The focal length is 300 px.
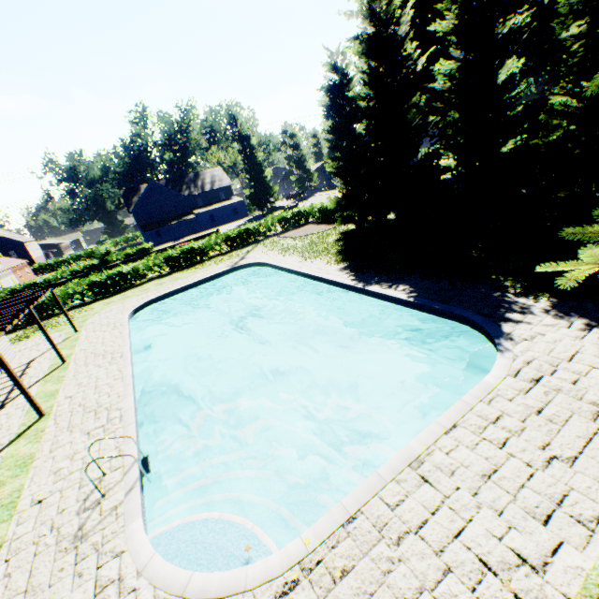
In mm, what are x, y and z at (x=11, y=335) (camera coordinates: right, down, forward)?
(-21096, 2641, 21953)

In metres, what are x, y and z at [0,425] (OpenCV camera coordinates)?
(-10.53, 4.43, 10.55)

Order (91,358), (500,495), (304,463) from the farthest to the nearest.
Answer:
(91,358), (304,463), (500,495)

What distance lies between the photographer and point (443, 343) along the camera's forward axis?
10.6 metres

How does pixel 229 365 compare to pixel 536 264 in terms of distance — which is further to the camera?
pixel 229 365

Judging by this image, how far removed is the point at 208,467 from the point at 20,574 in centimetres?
379

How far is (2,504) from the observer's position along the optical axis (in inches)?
282

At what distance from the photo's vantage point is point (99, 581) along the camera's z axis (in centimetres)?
502

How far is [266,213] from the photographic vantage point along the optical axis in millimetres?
58125

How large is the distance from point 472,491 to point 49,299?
30.5 m

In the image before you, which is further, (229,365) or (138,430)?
(229,365)

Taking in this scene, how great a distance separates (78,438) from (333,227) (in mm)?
23696

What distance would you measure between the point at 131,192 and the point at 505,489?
70040 millimetres

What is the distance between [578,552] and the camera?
3.86m

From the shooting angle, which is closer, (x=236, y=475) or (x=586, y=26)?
(x=236, y=475)

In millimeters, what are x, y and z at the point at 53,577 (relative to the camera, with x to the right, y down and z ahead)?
(-4332, 4893, 5281)

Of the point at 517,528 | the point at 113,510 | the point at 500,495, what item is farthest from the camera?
the point at 113,510

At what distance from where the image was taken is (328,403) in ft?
34.3

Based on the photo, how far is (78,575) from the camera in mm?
5203

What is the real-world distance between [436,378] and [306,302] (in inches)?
404

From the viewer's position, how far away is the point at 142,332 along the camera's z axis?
66.2 feet

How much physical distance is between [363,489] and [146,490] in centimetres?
519

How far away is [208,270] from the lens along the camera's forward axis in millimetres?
24781
